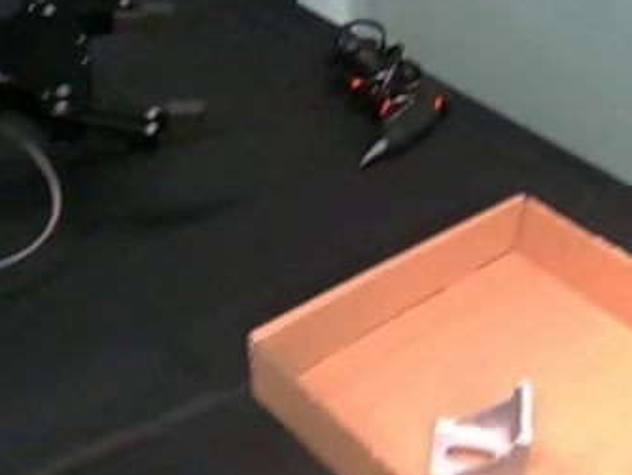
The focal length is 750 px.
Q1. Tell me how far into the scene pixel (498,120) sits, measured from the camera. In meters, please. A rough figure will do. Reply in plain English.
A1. Looks like 0.61 m.

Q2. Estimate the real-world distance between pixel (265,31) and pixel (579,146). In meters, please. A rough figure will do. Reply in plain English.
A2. Roughly 0.42 m.

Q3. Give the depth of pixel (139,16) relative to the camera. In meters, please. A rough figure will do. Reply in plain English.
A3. Its depth is about 0.43 m.

